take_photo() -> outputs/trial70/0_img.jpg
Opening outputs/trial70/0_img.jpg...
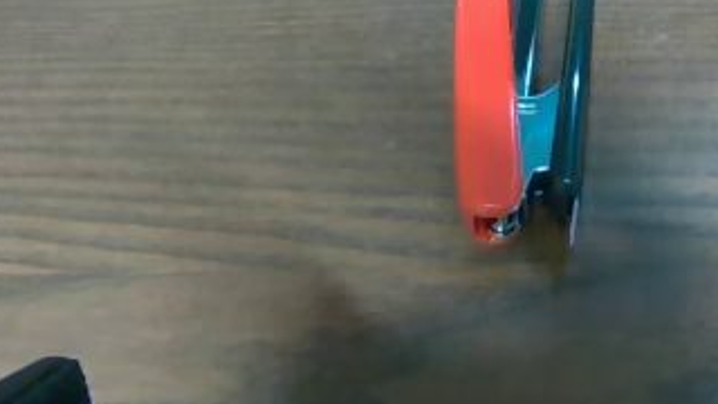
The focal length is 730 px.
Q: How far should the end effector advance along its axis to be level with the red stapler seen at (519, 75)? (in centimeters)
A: 10.8 centimetres
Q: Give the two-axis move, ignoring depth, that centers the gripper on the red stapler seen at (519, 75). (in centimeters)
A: right: 2.6 centimetres; up: 0.4 centimetres
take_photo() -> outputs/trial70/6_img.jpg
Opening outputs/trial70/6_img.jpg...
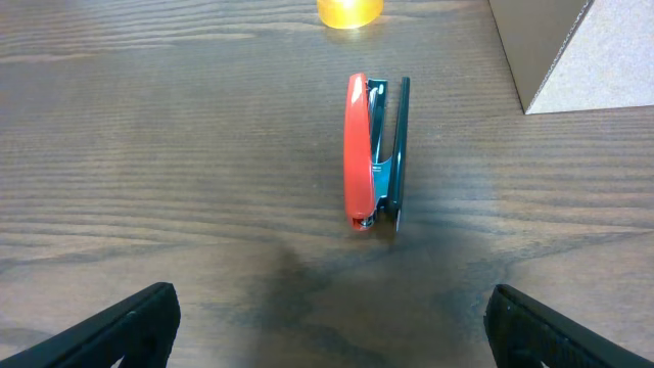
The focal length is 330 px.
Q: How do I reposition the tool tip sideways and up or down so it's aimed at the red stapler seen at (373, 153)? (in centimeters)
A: right: 2.6 centimetres; up: 0.4 centimetres
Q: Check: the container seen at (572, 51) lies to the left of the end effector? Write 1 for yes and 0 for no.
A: 0
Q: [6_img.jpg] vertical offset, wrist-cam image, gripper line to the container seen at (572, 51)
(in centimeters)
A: up: 6.0 centimetres
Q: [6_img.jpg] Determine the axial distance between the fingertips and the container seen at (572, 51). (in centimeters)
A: 10.0 centimetres
